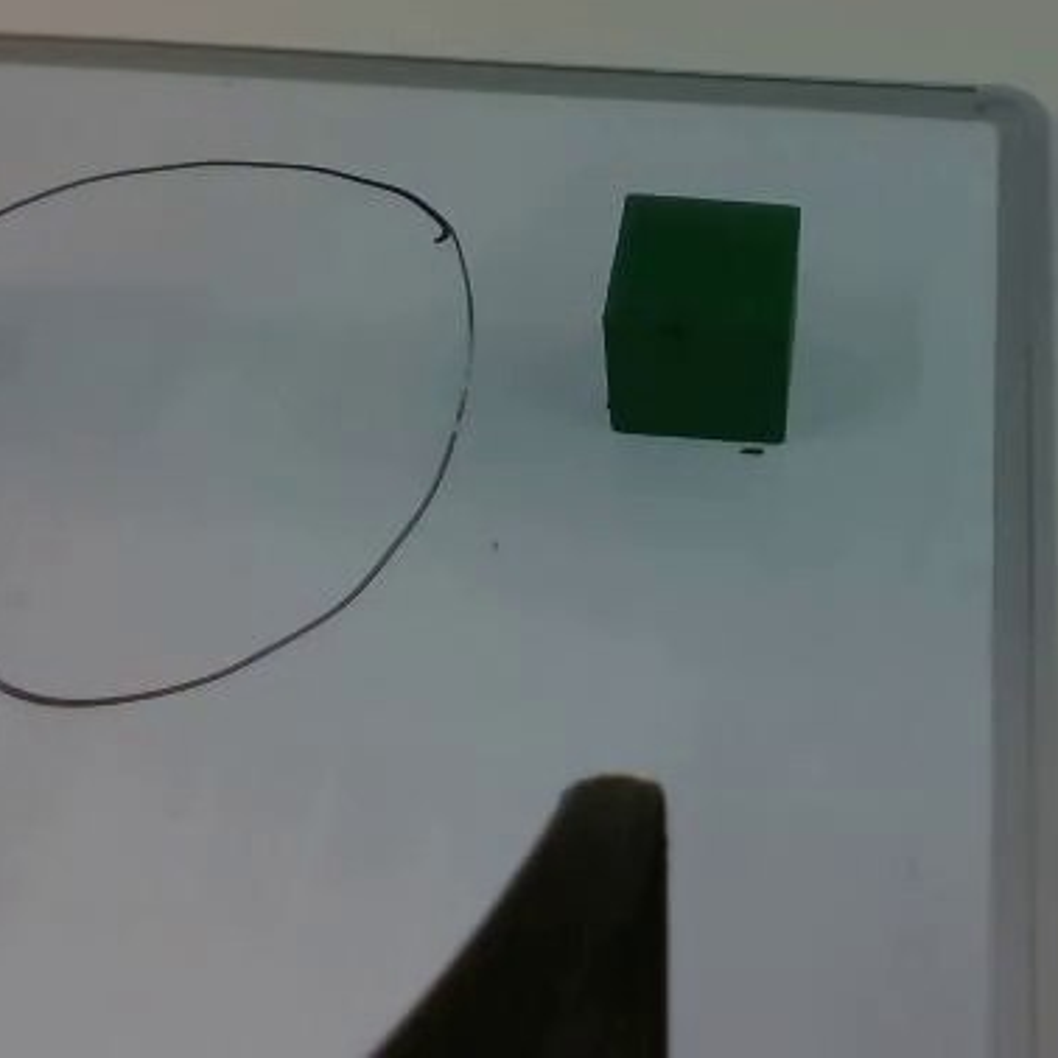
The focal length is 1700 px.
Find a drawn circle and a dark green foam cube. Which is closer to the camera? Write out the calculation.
Drawn circle: at (132, 373), depth ≈ 50.9 cm
Dark green foam cube: at (698, 323), depth ≈ 45.4 cm
Comparison: 45.4 < 50.9
Closer to the camera: dark green foam cube
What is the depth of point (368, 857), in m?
0.405
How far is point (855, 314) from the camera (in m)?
0.523
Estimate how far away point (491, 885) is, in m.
0.400
